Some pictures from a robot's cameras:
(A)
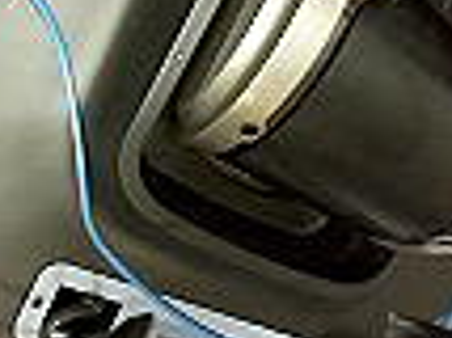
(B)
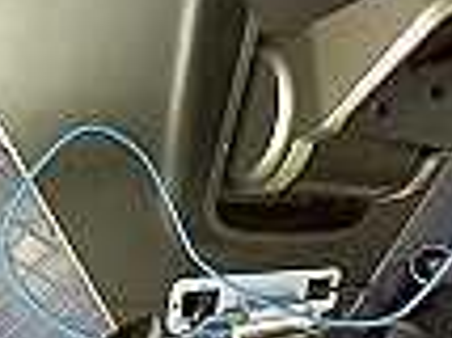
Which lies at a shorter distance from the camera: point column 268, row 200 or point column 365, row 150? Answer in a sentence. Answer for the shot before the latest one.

Comparing point column 268, row 200 and point column 365, row 150, the smaller distance from the camera belongs to point column 365, row 150.

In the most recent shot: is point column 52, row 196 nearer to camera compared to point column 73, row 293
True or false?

True

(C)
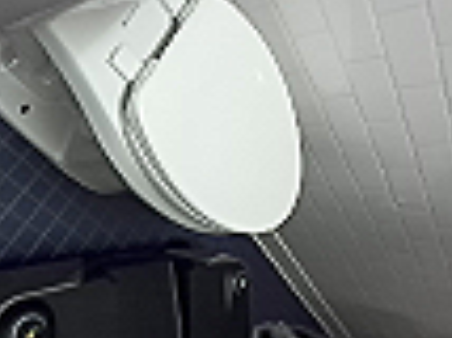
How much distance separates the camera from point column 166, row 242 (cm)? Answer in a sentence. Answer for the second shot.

The range from the camera to point column 166, row 242 is 34.2 cm.

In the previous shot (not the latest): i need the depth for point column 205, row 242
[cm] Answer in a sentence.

By my estimate, point column 205, row 242 is 35.7 cm from the camera.

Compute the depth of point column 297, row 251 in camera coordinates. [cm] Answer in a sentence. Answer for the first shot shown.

Point column 297, row 251 sits 28.9 cm from the camera.

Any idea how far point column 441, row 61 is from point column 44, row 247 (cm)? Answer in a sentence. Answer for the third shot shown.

Going straight from point column 441, row 61 to point column 44, row 247 covers 90.8 cm.

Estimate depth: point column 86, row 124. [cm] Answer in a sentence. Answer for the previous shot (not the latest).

Measured from the camera, point column 86, row 124 is 28.8 cm away.

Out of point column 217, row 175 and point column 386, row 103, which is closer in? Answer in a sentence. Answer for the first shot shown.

Of point column 217, row 175 and point column 386, row 103, nearest the camera position is point column 386, row 103.

